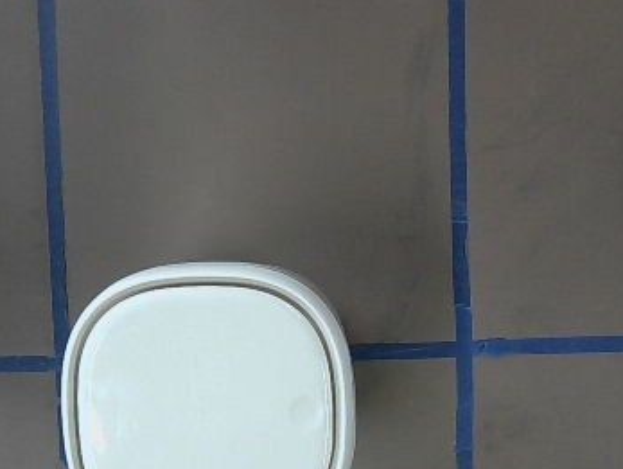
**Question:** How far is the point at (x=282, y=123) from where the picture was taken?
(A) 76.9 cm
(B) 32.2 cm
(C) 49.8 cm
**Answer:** (C)

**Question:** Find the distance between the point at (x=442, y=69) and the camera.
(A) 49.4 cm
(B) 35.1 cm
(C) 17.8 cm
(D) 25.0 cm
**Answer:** (A)

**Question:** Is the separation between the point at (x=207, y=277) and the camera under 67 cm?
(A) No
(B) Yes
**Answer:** (B)

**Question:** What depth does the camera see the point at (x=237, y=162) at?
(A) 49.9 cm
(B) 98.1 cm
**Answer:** (A)

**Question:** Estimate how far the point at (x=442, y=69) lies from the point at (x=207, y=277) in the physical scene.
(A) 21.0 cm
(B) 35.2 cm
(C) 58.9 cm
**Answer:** (A)

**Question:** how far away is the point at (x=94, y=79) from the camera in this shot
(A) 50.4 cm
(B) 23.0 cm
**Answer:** (A)

